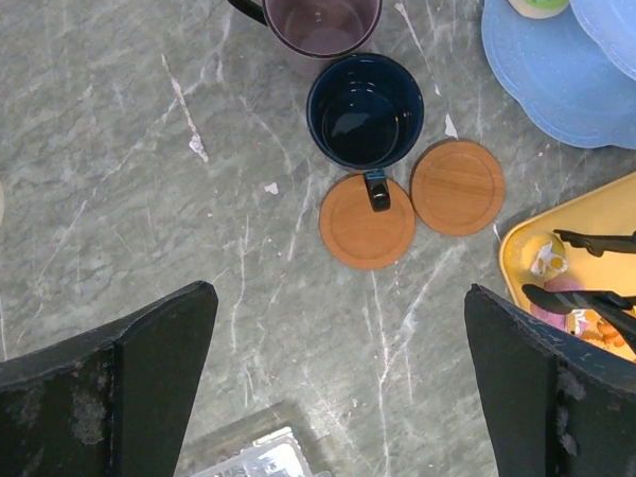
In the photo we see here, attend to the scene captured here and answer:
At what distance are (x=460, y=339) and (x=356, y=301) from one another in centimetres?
10.9

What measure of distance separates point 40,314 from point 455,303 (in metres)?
0.397

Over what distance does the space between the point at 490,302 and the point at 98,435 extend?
0.094 meters

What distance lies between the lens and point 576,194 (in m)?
0.425

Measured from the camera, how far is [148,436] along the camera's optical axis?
10.6cm

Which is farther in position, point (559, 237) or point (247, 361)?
point (247, 361)

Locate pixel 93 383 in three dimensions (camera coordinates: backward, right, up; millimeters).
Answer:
(-85, -40, -26)

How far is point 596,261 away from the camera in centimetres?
42.5

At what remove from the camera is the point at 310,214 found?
0.437 metres

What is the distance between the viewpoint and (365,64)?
353 millimetres

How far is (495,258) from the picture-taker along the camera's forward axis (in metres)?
0.433

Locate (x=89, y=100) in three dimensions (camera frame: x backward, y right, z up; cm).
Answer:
(-43.8, -21.0, 12.8)

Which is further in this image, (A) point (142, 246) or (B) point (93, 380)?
(A) point (142, 246)

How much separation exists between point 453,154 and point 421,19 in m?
0.130

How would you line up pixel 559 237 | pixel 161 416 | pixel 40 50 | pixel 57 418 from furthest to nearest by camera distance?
pixel 40 50, pixel 559 237, pixel 161 416, pixel 57 418

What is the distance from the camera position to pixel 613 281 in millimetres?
426

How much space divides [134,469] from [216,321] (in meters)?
0.354

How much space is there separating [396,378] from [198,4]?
1.312 ft

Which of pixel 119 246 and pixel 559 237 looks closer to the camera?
pixel 559 237

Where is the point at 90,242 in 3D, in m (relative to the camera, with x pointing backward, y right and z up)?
(-0.448, -0.213, -0.004)

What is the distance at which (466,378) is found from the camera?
1.451ft

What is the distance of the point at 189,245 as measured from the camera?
444mm

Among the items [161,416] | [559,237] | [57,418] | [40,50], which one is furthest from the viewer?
[40,50]
